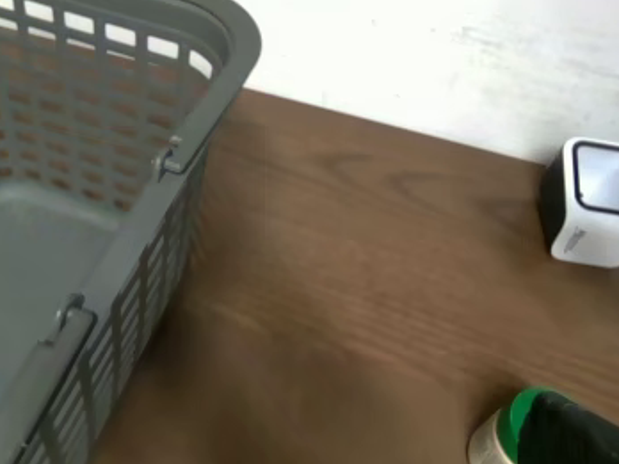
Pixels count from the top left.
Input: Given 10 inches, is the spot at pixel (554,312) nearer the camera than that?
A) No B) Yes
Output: A
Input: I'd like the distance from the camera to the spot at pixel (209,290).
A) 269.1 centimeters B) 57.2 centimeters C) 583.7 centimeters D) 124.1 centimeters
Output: B
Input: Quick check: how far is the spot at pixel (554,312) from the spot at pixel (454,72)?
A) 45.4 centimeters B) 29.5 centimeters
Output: B
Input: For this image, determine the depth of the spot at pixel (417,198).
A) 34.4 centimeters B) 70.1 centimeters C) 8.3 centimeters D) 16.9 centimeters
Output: B
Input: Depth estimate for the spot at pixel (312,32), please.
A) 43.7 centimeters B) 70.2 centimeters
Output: B
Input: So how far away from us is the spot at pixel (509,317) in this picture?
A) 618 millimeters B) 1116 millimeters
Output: A
